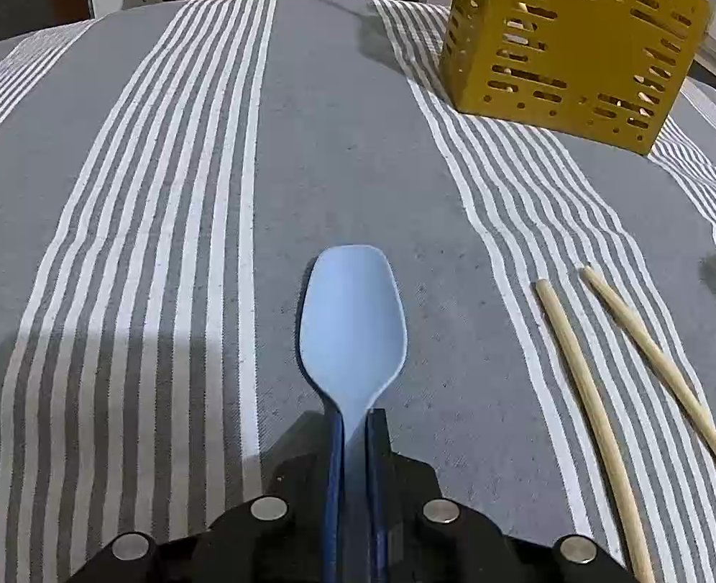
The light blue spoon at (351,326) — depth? 13.9 cm
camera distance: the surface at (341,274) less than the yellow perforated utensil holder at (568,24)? Yes
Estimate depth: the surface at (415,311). 14.9 cm
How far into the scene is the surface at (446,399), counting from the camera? 13.0 cm
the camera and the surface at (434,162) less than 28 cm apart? Yes
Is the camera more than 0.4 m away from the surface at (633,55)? No
